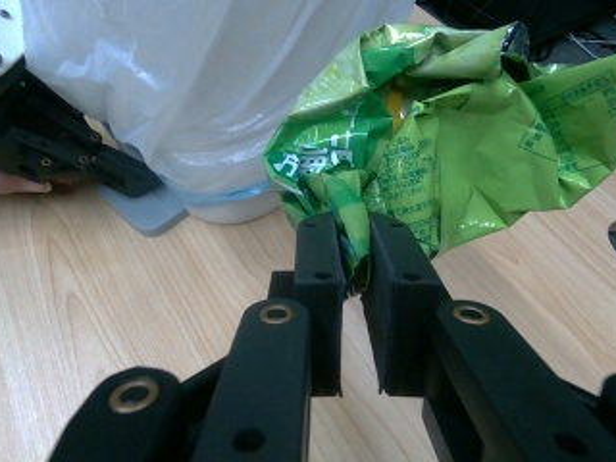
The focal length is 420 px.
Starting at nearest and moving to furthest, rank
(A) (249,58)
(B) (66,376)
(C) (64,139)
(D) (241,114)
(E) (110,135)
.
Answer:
(A) (249,58) < (D) (241,114) < (B) (66,376) < (C) (64,139) < (E) (110,135)

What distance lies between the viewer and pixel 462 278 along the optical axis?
30.4 centimetres

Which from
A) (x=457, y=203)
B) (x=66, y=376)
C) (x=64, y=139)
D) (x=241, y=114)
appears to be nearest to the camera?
(x=457, y=203)

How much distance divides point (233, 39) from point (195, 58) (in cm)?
1.8

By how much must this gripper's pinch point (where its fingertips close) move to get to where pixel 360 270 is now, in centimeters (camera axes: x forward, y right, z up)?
(-1.1, 0.4, -0.3)

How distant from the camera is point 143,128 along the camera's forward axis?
0.682 ft

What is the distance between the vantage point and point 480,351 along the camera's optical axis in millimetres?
62

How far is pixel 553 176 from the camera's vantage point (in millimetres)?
120

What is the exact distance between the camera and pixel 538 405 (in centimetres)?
5.2

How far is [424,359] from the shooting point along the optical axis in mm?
79

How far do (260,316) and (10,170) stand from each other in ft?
0.857

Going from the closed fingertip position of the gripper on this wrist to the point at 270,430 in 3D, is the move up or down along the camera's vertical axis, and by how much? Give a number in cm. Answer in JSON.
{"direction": "down", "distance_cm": 1.7}

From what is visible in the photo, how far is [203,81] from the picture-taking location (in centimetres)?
18.9

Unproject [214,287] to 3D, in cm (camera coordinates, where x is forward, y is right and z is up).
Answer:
(28.4, -6.3, -3.8)

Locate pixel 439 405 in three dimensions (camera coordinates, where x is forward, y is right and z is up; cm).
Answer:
(7.4, 2.3, -3.1)

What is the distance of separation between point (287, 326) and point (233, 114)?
16.4 cm

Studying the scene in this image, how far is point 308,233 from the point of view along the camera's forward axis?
0.095 metres

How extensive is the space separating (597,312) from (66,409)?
1.152 ft

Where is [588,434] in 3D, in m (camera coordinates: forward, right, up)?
(0.047, 0.032, -0.023)

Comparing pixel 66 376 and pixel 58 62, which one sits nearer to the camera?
pixel 58 62

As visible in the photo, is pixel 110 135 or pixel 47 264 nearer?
pixel 47 264

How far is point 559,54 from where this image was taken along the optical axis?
5.312 feet

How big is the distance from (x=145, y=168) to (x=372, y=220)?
23.8cm

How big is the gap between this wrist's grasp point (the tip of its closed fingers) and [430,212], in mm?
35

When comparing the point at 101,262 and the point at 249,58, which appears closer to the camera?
the point at 249,58

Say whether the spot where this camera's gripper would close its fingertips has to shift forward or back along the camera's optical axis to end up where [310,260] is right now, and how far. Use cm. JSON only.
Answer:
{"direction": "back", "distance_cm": 2.8}

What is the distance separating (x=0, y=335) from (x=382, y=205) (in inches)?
10.08
